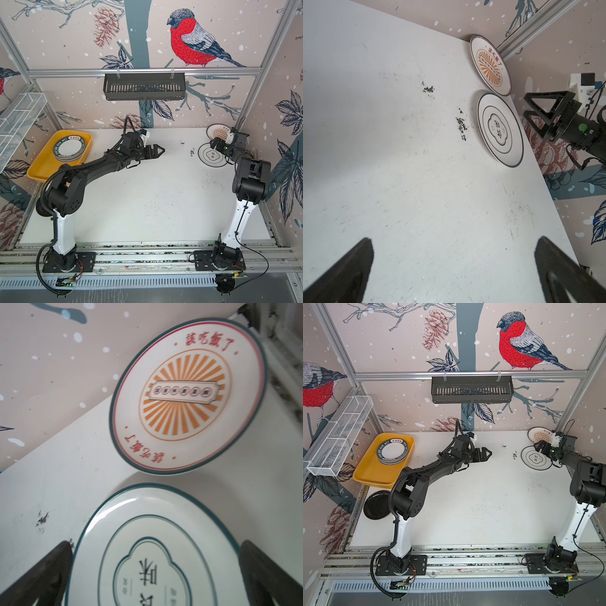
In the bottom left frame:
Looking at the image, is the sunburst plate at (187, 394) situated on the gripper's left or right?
right
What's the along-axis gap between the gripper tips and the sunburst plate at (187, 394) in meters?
around 0.138 m
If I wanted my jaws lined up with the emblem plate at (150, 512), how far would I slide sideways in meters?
0.004 m to the left
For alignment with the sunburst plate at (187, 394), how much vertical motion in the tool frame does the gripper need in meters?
0.055 m up
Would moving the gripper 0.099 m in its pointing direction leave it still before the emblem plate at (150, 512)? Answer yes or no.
no
